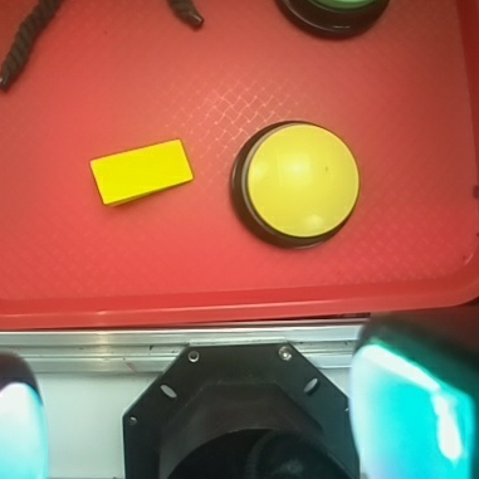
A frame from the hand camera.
In relation to the block located at (141, 171), is the yellow button right or left in the image?
(A) left (B) right
(B)
Does the block located at (141, 171) exceed the width that fits between gripper fingers opened to 7 cm?
(A) No (B) Yes
(A)
is a 10 cm opening between the fingers too small for the yellow button?
(A) Yes (B) No
(B)
